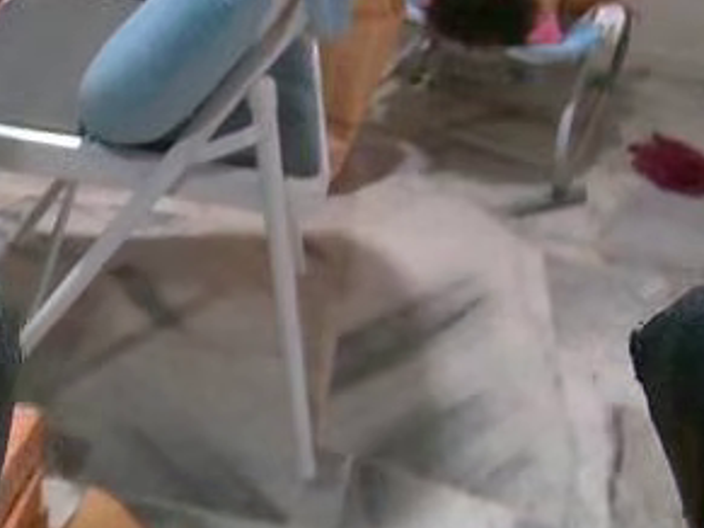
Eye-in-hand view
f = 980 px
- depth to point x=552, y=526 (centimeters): 117
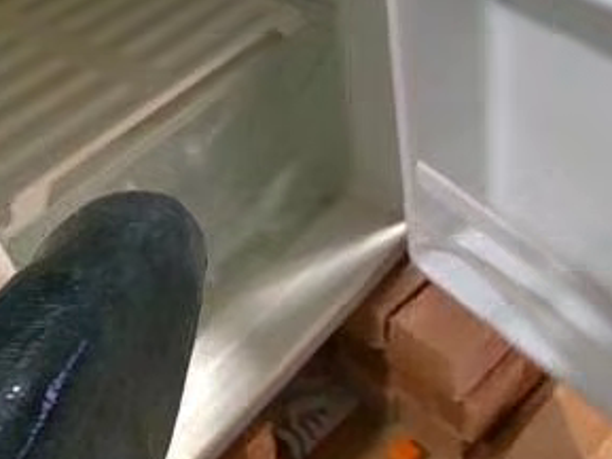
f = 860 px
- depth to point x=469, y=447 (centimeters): 92
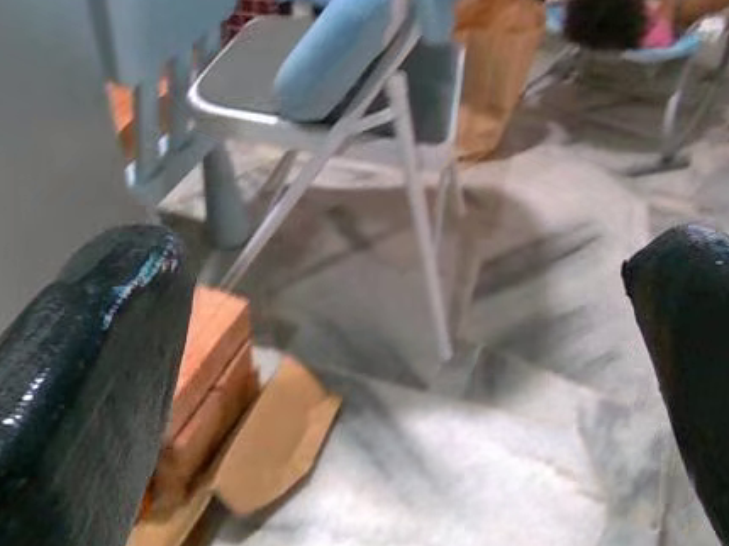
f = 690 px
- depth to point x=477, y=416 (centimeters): 107
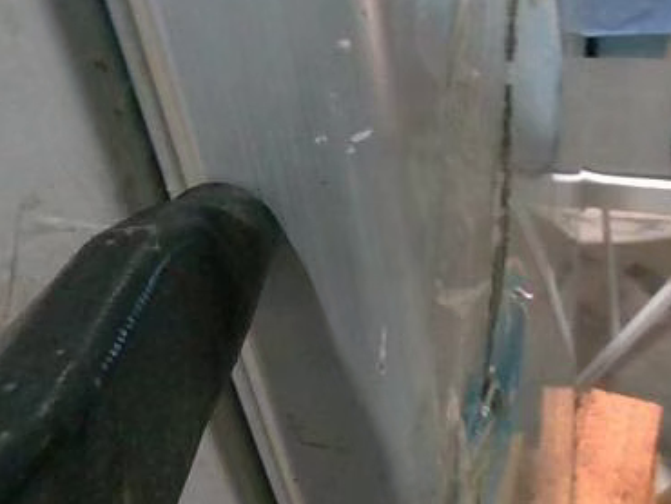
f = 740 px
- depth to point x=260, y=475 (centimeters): 13
